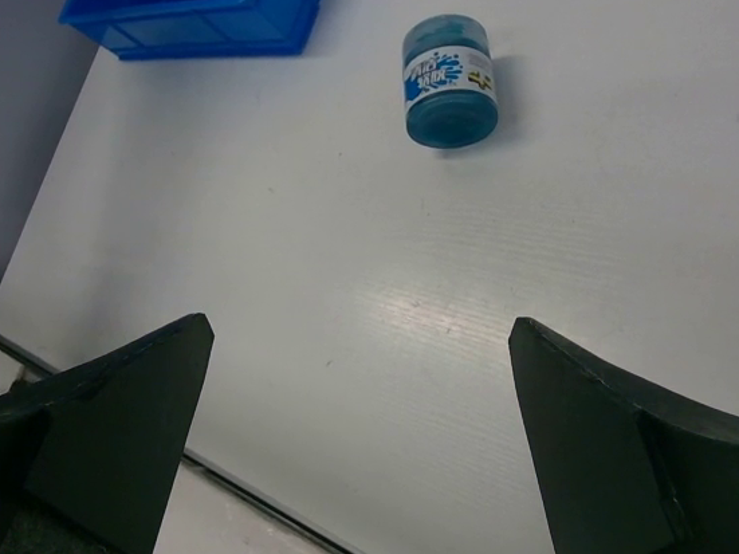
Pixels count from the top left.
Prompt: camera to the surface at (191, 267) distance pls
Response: Roughly 51.5 cm from the viewpoint.

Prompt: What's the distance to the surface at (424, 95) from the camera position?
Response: Somewhere near 34.3 cm.

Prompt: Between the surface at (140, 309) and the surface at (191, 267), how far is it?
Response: It's about 7.8 cm.

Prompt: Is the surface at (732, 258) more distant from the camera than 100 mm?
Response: Yes.

